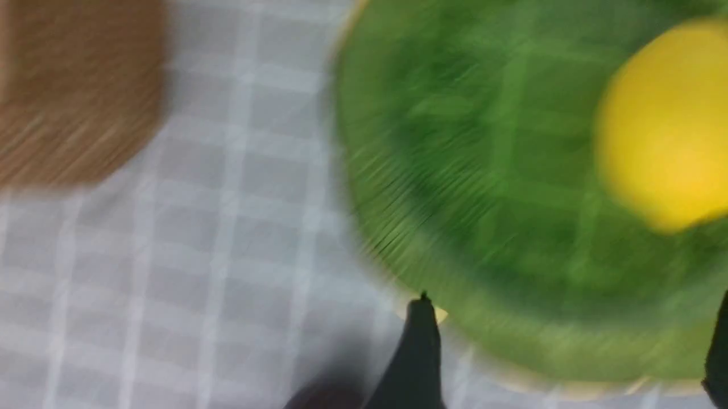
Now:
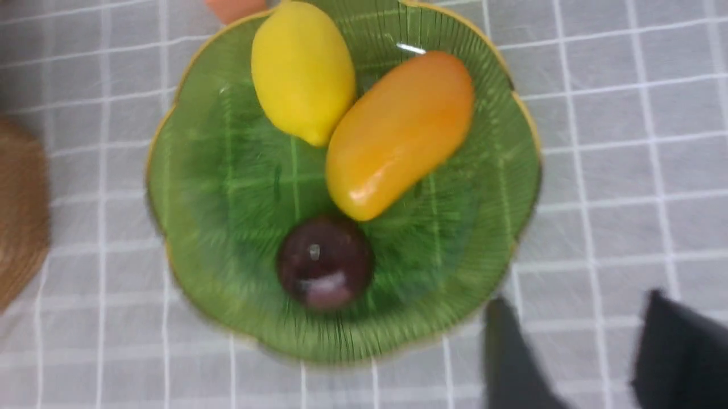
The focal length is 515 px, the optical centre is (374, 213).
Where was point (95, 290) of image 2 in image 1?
[218, 190]
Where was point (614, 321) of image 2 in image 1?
out of view
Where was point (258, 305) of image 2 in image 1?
[432, 274]
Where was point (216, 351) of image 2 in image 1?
[360, 306]
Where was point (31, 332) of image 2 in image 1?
[131, 217]
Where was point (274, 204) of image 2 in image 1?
[476, 147]
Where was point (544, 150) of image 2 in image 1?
out of view
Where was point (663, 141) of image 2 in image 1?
out of view
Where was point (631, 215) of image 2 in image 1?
out of view
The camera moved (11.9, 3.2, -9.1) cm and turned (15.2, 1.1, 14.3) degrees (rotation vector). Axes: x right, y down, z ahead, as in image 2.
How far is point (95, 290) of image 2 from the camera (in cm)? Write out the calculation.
Same point in image 1: (218, 190)
Lens distortion: small
With the camera's turn undone = (218, 190) rotated by (-15.2, -1.1, -14.3) degrees = (218, 370)
Disparity in x = 218 - 95 = 123 px
Pixels from centre = 218 - 374 = -156 px
Depth = (focal length * move right - pixels from centre * move ahead) / disparity = (515 * 11.9 - (-156) * (-9.1)) / 123 = (6128.5 - 1419.6) / 123 = 4708.9 / 123 = 38.3 cm
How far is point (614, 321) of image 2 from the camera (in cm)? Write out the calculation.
Same point in image 1: out of view, so can't triangulate
Depth ≈ 32.3 cm
